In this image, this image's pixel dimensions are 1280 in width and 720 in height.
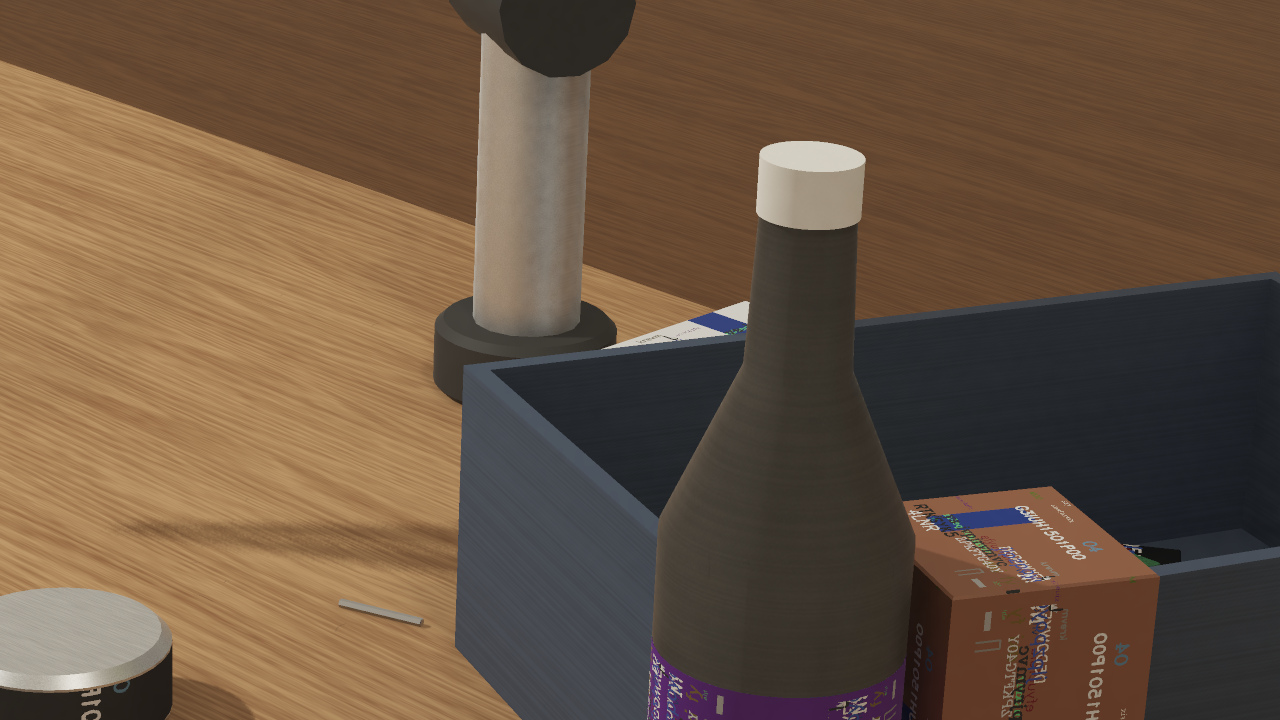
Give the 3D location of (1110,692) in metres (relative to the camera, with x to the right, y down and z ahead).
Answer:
(0.142, 0.101, 0.999)

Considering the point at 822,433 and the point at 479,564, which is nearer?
the point at 822,433

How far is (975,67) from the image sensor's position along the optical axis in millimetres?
4981

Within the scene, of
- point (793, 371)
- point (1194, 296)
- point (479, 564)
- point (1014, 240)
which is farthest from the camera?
point (1014, 240)

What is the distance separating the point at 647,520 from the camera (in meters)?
1.141

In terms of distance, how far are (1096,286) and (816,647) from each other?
3.144 metres

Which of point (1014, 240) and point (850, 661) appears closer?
point (850, 661)

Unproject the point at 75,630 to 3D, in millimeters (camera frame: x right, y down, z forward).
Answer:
(-211, 101, 1234)

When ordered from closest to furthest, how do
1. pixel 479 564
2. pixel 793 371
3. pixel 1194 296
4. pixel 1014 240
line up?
pixel 793 371
pixel 479 564
pixel 1194 296
pixel 1014 240

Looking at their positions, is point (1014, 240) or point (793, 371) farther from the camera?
point (1014, 240)

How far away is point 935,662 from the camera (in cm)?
98.2

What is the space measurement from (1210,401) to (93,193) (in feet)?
2.294

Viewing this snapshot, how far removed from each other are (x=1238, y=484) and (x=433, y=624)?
1.215ft

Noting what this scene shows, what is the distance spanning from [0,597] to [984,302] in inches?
109.89

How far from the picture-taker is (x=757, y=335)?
3.087 ft

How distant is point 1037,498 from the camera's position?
41.03 inches

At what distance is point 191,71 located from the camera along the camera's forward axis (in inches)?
187.12

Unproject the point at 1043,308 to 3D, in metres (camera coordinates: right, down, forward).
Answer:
(0.168, -0.021, 1.375)

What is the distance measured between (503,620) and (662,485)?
0.098m

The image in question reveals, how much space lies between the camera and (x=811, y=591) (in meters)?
0.937

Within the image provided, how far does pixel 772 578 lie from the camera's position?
936 mm

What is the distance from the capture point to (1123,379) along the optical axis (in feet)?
4.613

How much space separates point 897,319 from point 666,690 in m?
0.409
